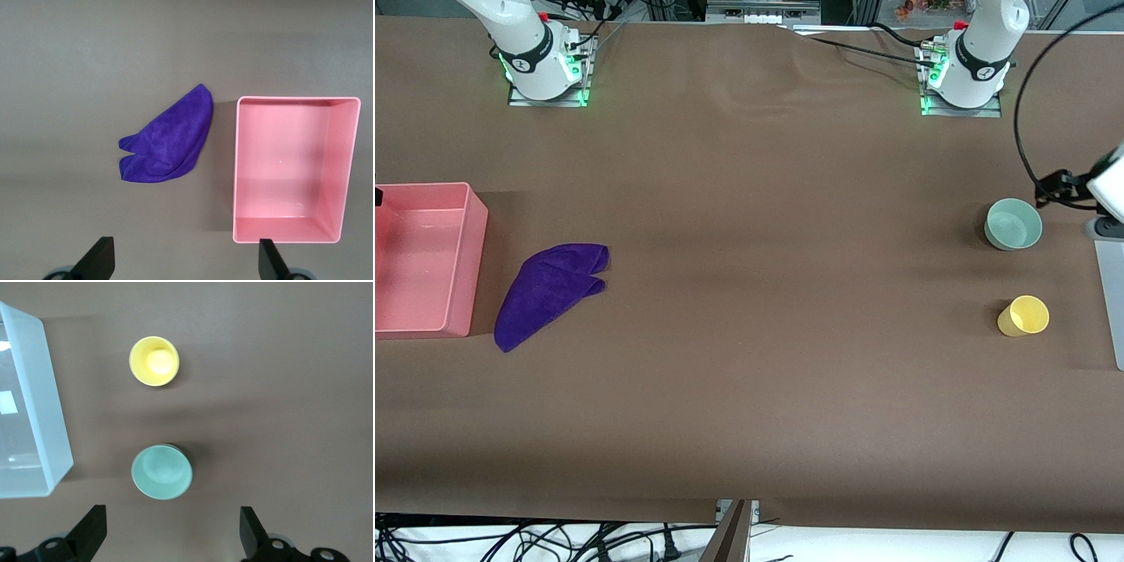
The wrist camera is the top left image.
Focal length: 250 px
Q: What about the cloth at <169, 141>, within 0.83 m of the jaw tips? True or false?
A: True.
